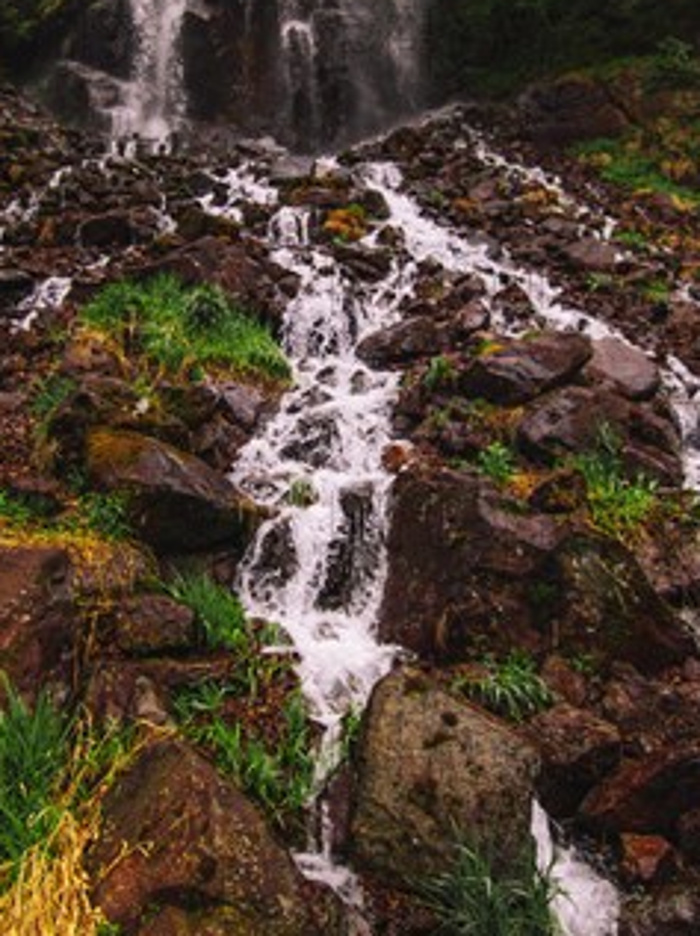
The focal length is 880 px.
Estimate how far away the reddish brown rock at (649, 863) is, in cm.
454.7
